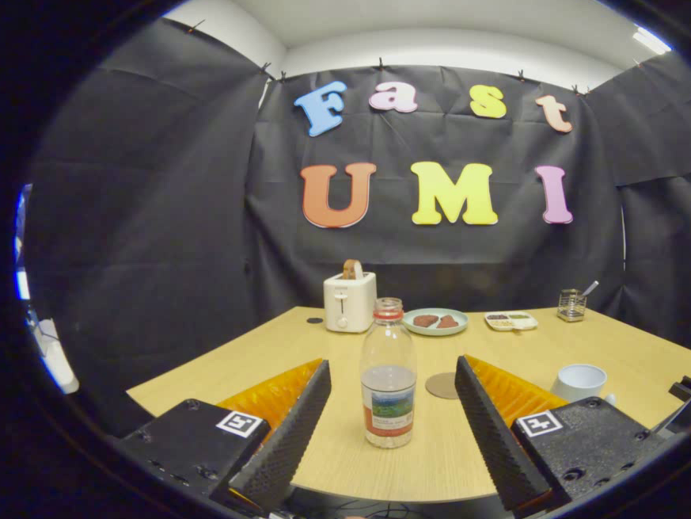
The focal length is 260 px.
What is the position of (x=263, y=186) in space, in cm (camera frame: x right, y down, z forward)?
(-37.2, -36.4, 107.5)

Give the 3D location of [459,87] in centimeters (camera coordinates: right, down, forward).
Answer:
(53.2, -103.7, 96.3)

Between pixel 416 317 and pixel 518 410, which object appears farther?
pixel 416 317

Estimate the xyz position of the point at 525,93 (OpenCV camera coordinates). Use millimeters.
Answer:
(922, -1079, 877)

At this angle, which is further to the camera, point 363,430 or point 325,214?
point 325,214

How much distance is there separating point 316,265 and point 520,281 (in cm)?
83.1

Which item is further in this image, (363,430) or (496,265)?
(496,265)

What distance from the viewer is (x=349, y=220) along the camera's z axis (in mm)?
1014

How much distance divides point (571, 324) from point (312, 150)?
1.279 m

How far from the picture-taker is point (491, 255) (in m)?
0.891

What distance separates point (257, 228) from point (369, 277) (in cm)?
59.8

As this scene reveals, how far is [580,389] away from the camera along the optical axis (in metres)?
0.167

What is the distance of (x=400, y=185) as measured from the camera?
0.987m

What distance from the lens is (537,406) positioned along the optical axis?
2.74 inches

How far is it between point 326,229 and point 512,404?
0.988 meters

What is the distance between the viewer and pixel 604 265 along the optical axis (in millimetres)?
756

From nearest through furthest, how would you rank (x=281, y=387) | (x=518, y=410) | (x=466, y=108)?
(x=518, y=410), (x=281, y=387), (x=466, y=108)

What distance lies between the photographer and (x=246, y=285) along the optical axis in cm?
107.4

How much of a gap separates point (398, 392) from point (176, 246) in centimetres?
92.8

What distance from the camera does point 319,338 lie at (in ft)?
2.137

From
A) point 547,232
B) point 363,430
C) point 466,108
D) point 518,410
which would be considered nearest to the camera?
point 518,410

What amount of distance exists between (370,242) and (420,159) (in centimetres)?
46.0

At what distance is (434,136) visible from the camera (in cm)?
98.0
